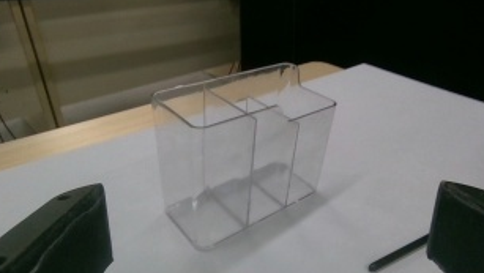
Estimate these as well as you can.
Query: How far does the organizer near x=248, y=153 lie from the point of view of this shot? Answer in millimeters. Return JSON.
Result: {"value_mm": 223}
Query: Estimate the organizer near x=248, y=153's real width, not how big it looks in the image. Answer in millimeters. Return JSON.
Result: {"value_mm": 134}
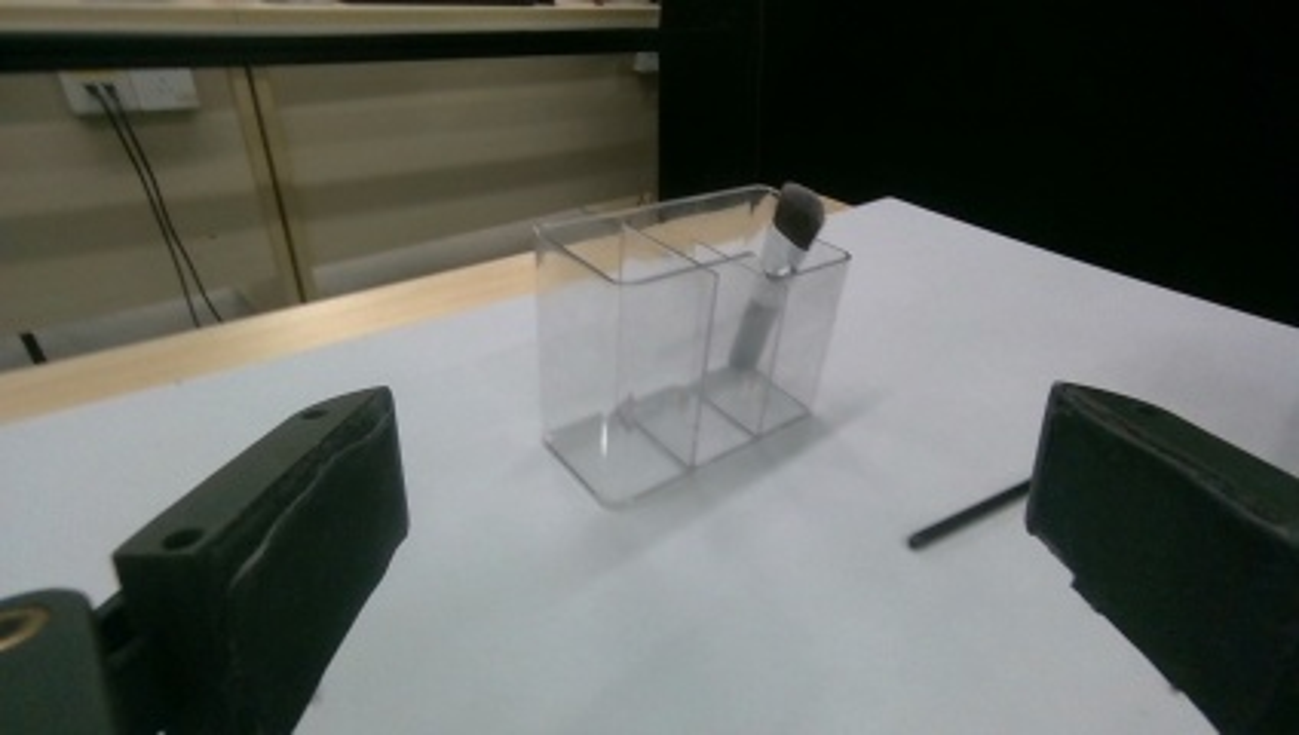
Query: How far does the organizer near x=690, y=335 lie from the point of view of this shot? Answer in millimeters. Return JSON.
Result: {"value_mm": 246}
